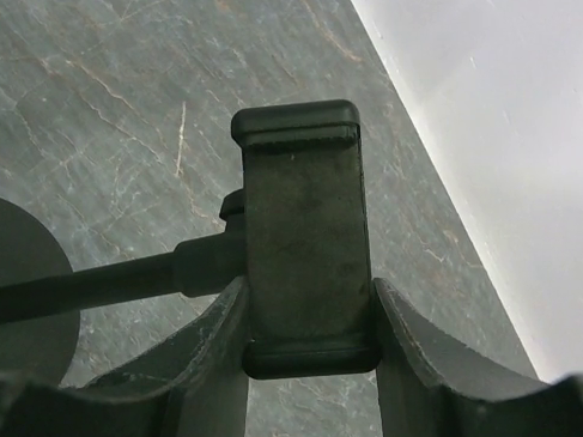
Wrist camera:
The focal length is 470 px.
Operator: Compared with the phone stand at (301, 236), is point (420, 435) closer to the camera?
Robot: Yes.
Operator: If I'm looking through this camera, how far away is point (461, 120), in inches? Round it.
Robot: 26 inches.
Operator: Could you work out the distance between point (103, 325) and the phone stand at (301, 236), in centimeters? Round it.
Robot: 20 centimeters.
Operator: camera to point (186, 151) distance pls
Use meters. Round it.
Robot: 0.37 meters.
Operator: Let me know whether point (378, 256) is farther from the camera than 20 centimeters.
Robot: Yes.
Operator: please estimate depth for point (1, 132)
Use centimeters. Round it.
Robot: 28 centimeters.
